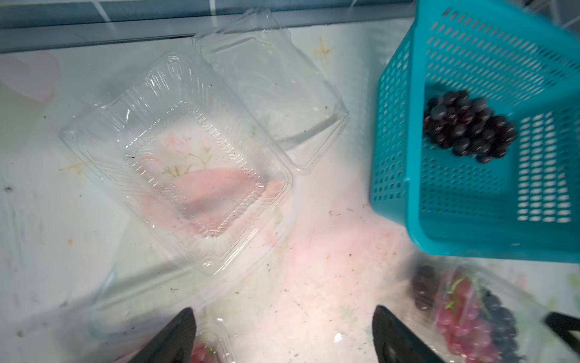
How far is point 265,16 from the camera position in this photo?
26.9 centimetres

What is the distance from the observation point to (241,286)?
251 millimetres

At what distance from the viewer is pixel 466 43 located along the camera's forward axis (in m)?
0.26

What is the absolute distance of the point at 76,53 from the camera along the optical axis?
0.710ft

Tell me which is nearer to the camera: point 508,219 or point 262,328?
point 262,328

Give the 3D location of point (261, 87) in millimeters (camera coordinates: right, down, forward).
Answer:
(-29, -128, 264)

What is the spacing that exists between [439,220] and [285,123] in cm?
28.1

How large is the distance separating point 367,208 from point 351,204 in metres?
0.03

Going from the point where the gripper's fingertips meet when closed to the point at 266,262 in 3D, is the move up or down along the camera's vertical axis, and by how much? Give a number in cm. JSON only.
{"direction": "down", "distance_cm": 3.2}

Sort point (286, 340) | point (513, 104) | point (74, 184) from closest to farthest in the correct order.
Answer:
point (74, 184)
point (286, 340)
point (513, 104)

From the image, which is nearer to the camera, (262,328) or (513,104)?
(262,328)

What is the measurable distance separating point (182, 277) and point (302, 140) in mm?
217

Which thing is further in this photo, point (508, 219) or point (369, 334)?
point (508, 219)

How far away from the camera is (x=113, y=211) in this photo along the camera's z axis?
0.720ft

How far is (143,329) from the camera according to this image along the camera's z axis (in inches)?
8.79

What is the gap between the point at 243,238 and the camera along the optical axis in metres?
0.25

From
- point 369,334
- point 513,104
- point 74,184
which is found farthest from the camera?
point 513,104

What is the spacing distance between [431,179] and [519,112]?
207mm

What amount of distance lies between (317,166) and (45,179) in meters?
0.30

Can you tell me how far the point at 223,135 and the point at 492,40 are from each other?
35.6 centimetres

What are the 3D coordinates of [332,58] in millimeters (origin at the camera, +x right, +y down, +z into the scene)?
(69, -181, 290)

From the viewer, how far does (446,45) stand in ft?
0.85

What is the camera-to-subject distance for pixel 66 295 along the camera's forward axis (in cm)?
20.7

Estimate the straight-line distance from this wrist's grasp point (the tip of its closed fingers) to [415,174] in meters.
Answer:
0.17

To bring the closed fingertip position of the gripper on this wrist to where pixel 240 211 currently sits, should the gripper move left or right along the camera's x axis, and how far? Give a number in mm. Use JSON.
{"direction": "left", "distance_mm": 54}

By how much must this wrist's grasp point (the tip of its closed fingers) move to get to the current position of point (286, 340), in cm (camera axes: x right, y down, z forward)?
(0.3, 12.7, 16.7)

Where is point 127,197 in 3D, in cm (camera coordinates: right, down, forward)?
(-17.2, 0.4, 22.3)
